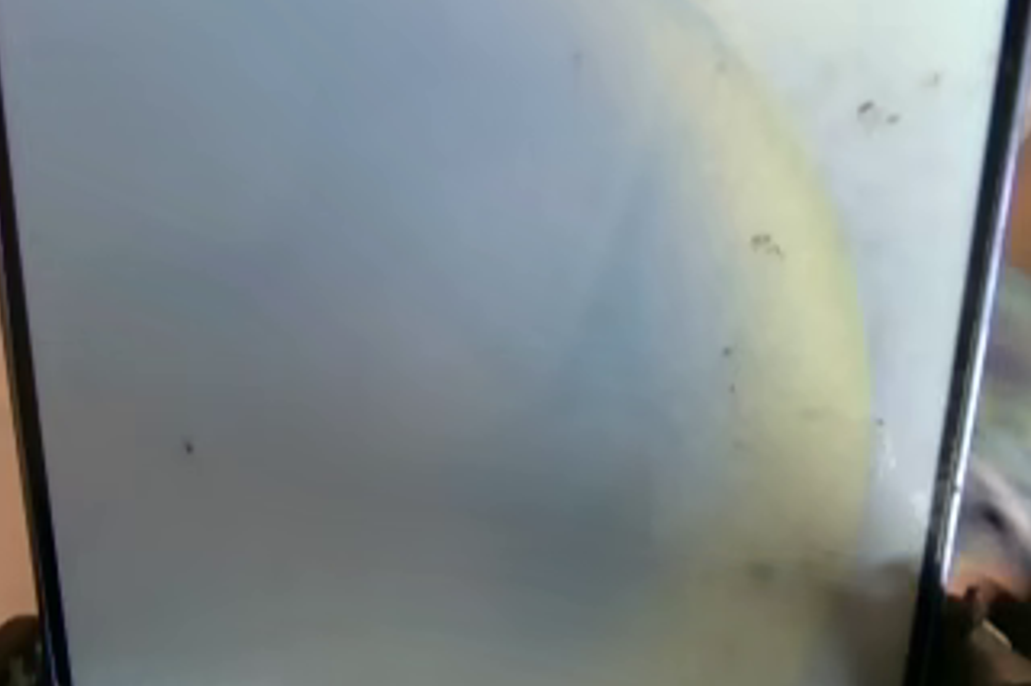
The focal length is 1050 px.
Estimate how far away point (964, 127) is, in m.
0.077
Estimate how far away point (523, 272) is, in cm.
8.0
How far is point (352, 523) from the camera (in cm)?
8.6
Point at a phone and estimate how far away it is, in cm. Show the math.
Location: (504, 27)
Opposite edges: (4, 305), (984, 305)
Span in the image = 984 − 4 = 980 px
Actual span ≈ 7.5 cm
Depth = focal length × actual span / span in the image = 1050 × 7.5 / 980 = 8.0 cm
